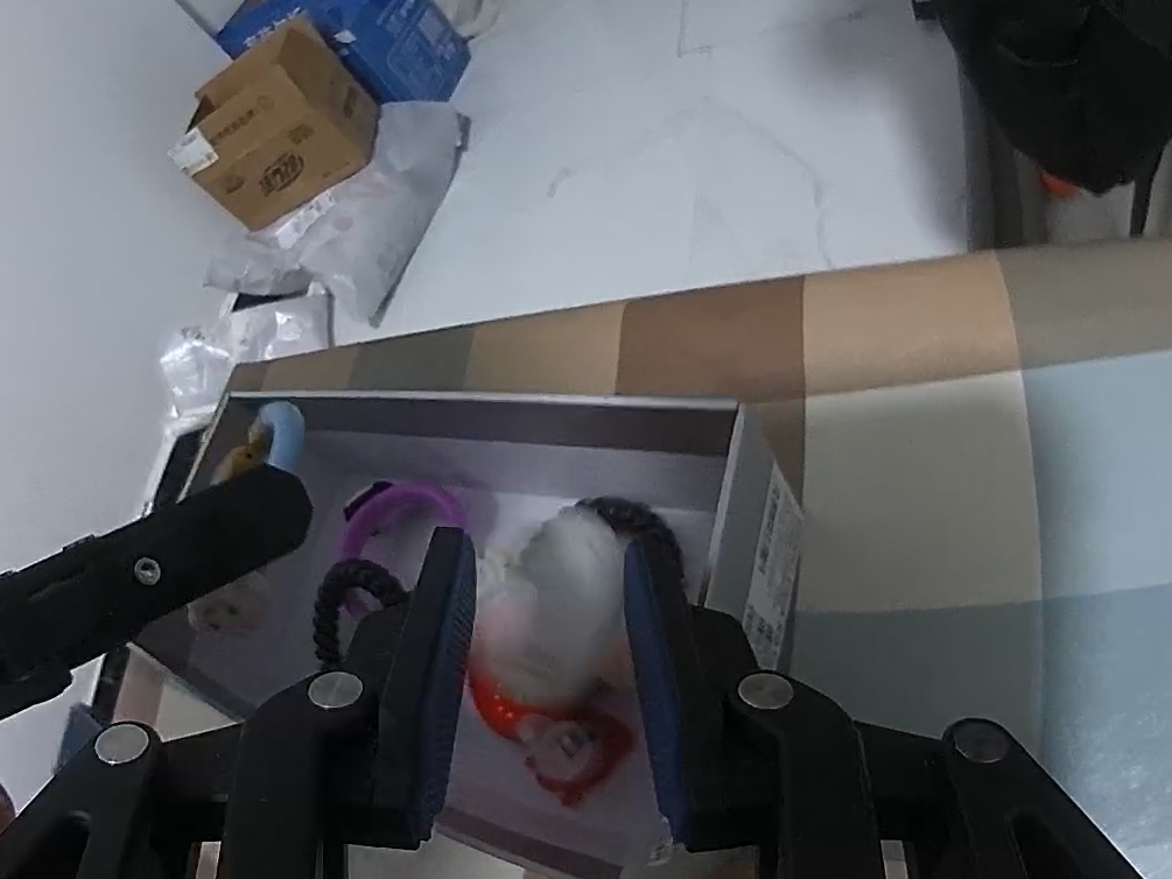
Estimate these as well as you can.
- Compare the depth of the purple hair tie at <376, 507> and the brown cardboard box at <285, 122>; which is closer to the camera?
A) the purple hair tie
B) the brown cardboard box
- A) the purple hair tie
